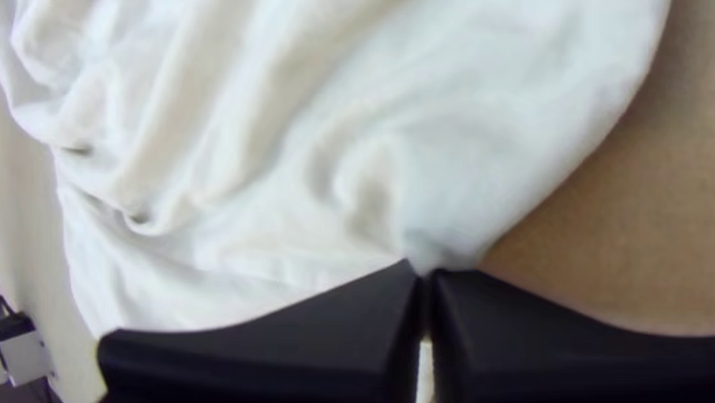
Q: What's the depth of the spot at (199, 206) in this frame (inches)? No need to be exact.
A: 6in.
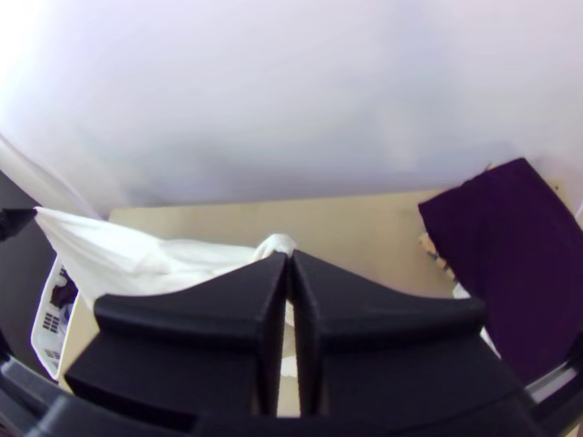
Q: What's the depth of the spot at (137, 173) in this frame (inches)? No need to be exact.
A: 29in.
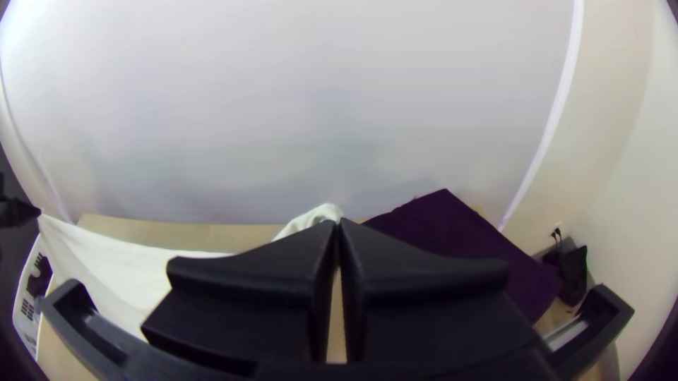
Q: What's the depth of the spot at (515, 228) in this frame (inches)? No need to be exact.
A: 29in.
